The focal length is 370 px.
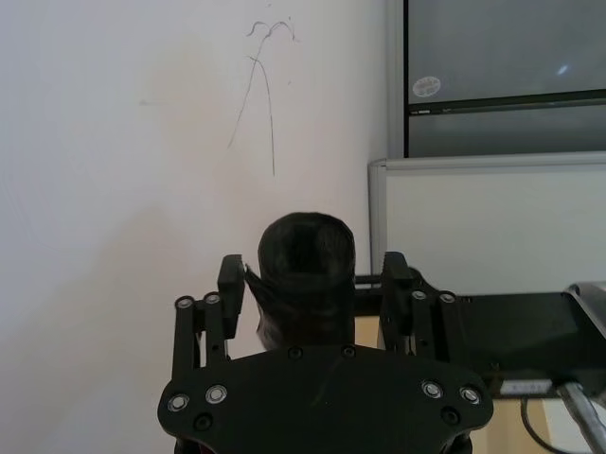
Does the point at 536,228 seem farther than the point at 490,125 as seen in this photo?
No

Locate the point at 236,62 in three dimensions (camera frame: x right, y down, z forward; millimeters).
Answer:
(-50, -125, 279)

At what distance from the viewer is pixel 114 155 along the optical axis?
184 millimetres

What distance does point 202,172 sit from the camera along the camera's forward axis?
0.836 feet

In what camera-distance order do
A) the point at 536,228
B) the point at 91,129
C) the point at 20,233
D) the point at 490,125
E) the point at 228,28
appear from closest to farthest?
1. the point at 20,233
2. the point at 91,129
3. the point at 228,28
4. the point at 536,228
5. the point at 490,125

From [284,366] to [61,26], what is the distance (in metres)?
0.161

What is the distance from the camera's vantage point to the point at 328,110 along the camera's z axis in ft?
1.694

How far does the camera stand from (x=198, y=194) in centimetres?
25.4

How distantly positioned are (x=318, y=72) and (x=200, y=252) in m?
0.306

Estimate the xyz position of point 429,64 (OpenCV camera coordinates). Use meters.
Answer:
(0.379, -0.487, 1.101)

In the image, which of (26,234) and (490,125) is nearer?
(26,234)

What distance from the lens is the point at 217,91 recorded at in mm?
261

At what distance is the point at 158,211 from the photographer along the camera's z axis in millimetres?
219

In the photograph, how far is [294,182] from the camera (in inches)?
16.54

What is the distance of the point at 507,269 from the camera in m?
0.829

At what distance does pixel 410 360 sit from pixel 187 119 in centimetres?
19.3

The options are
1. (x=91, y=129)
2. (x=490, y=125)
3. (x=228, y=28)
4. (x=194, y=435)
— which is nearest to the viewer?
(x=194, y=435)

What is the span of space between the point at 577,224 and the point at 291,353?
0.873 meters

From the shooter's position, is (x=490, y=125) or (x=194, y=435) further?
(x=490, y=125)

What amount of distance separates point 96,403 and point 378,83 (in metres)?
0.886

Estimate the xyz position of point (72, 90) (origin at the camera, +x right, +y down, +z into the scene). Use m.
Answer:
(-0.099, -0.060, 0.159)

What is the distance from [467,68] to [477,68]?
2.9 cm

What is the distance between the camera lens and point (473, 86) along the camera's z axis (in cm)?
109.0
